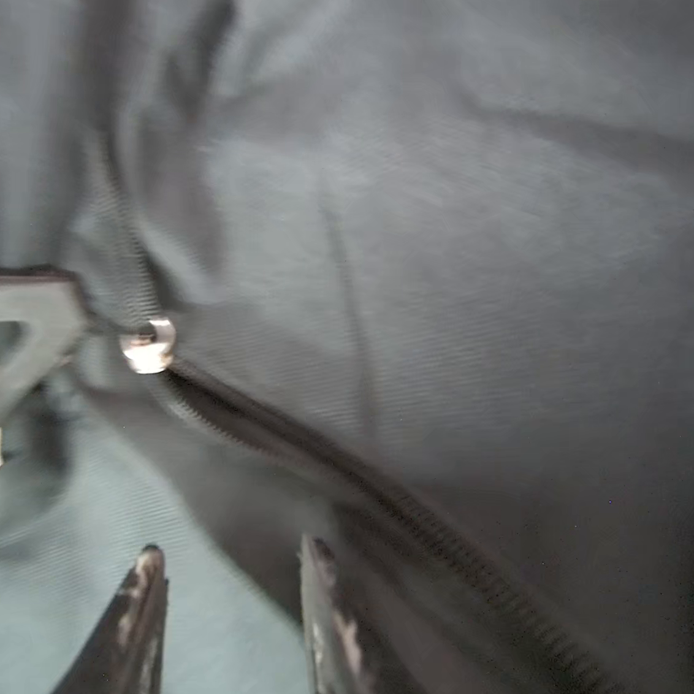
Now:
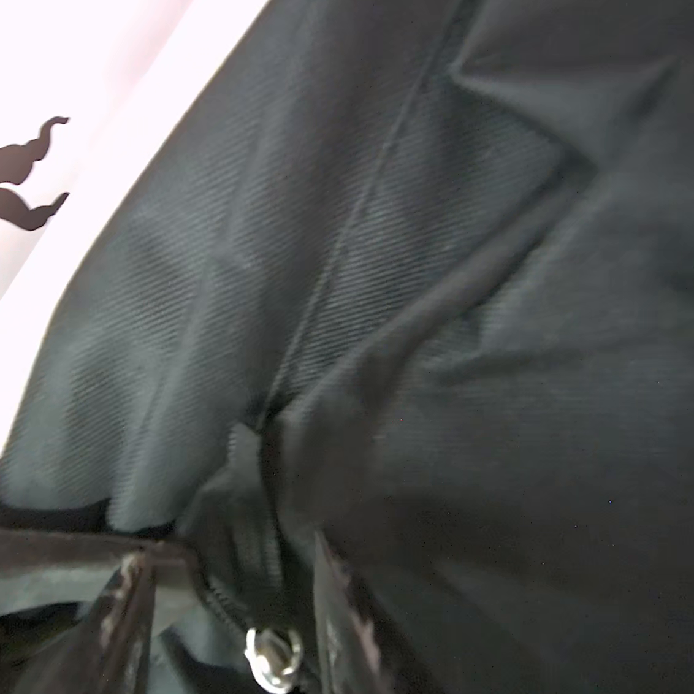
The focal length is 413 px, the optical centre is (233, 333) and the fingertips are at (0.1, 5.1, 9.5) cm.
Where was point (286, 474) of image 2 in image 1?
[133, 188]
